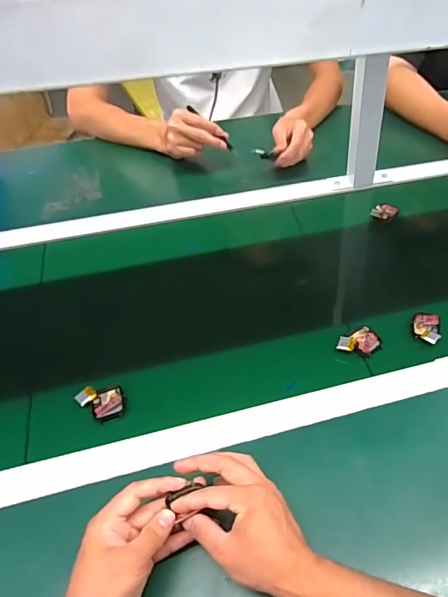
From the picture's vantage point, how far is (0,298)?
4.082ft

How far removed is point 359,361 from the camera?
54.6 centimetres

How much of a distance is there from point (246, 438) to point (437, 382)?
0.787 ft

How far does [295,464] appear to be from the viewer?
0.46 m

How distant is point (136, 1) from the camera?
25.0 cm

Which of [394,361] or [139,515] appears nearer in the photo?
[139,515]

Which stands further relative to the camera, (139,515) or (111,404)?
(111,404)

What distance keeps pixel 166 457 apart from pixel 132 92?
6.603 feet

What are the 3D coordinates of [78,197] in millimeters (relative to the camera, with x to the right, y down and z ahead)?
(-230, -160, 853)

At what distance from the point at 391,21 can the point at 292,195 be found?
1.868 feet

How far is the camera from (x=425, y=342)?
21.43 inches

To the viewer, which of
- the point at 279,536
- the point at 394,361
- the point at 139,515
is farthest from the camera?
the point at 394,361

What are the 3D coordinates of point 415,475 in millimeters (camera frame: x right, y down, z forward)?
(207, 193, 426)

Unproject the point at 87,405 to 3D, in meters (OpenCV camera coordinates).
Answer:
(-0.149, 0.132, 0.548)

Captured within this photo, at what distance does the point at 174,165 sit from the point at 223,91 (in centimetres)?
28.2

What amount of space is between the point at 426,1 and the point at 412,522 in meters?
0.43

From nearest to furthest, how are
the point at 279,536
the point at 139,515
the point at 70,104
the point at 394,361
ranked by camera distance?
the point at 279,536, the point at 139,515, the point at 394,361, the point at 70,104

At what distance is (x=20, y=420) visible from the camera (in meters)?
0.56

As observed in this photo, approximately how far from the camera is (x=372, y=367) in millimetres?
540

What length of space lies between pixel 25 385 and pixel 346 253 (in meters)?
0.89

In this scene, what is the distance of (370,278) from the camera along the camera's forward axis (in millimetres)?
946

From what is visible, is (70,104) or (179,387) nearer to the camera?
(179,387)

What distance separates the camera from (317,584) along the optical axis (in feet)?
1.07
